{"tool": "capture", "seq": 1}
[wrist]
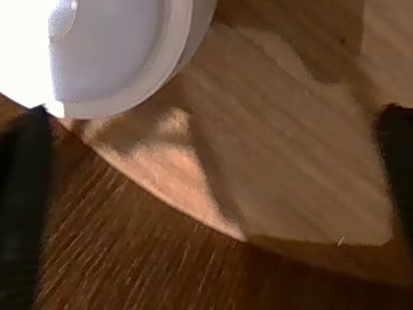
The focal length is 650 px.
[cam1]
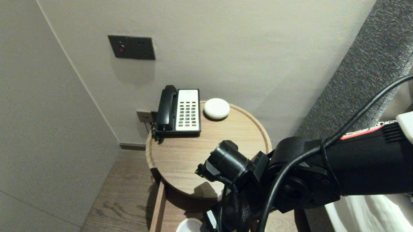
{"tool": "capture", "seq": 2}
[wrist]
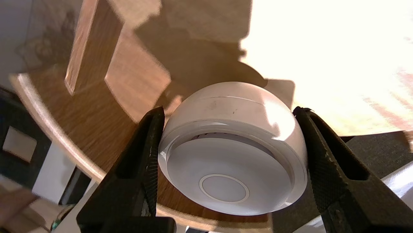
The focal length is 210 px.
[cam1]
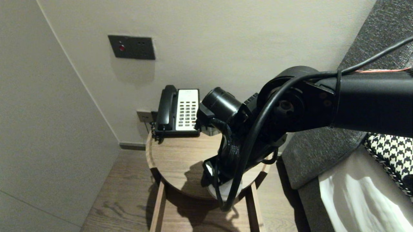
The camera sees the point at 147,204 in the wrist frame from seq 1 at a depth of 0.247 m.
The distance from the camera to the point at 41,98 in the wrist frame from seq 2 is 0.214 m.
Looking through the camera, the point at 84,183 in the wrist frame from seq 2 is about 0.379 m away.
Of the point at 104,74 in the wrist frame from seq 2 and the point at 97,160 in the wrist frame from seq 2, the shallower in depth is the point at 97,160 in the wrist frame from seq 2.
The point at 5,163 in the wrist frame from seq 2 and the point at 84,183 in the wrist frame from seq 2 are 0.160 m apart.
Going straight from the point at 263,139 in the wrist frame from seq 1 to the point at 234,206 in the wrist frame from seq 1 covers 0.032 m.
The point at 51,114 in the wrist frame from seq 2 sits 0.219 m from the camera.
